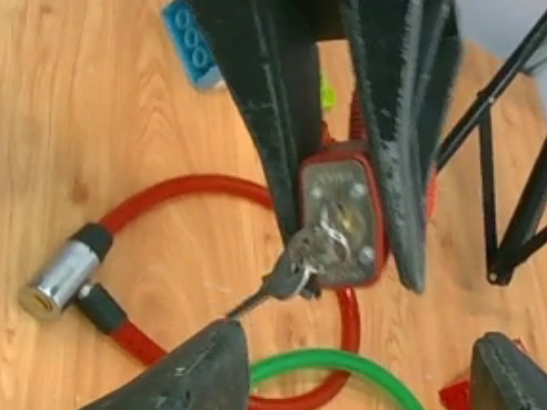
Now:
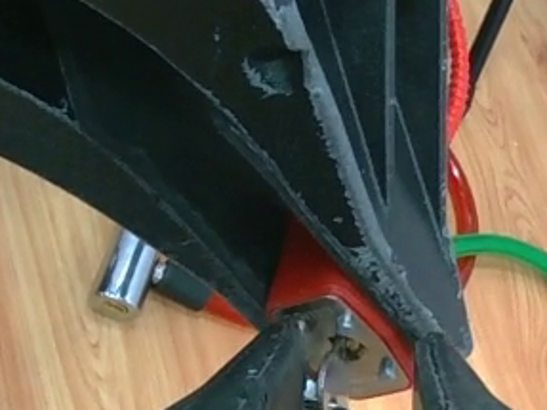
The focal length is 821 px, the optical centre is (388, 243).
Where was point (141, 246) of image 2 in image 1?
[82, 259]
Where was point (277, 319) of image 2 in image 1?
moved
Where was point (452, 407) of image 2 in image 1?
on the gripper
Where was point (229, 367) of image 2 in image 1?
on the gripper
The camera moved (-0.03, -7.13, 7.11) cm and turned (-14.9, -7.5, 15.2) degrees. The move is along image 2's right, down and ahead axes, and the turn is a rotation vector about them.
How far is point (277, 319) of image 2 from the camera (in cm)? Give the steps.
In image 1: it moved, so can't triangulate
Depth ≈ 14.9 cm
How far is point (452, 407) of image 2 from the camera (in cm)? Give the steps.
In image 1: it moves with the camera, so can't triangulate
Depth ≈ 10.2 cm
